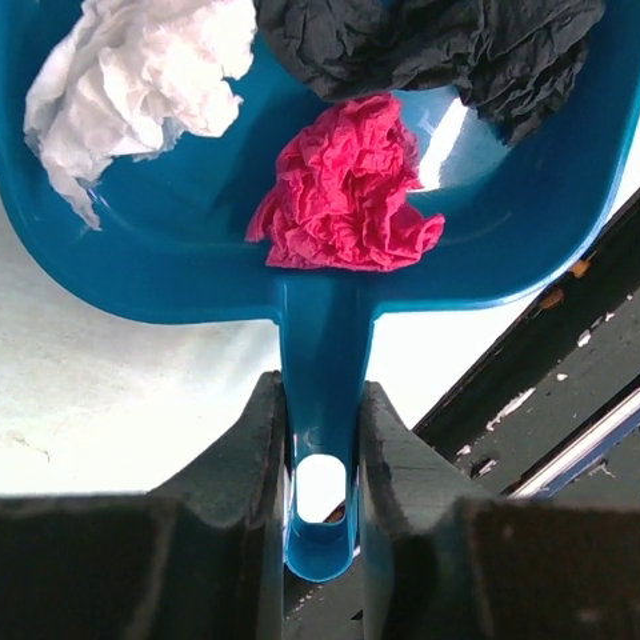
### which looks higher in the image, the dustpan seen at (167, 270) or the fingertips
The dustpan seen at (167, 270) is higher in the image.

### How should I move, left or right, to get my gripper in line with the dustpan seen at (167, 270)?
I'd say left.

